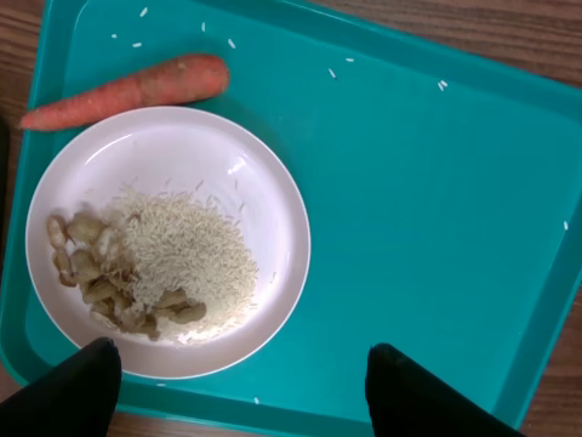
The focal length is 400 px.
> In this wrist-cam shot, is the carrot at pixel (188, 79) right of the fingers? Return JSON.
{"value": false}
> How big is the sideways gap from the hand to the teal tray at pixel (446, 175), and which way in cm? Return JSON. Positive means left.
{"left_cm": -14.8}
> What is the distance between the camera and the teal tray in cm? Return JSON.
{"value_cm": 28.8}
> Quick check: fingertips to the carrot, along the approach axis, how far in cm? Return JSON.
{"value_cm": 17.5}
